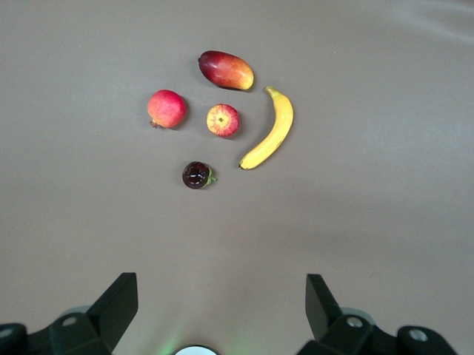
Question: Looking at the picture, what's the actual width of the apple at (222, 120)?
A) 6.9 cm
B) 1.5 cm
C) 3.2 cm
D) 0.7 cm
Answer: A) 6.9 cm

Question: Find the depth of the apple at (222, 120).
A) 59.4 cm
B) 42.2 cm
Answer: A) 59.4 cm

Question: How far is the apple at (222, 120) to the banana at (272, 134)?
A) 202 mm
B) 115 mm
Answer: B) 115 mm

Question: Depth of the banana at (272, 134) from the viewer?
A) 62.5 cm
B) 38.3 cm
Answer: A) 62.5 cm

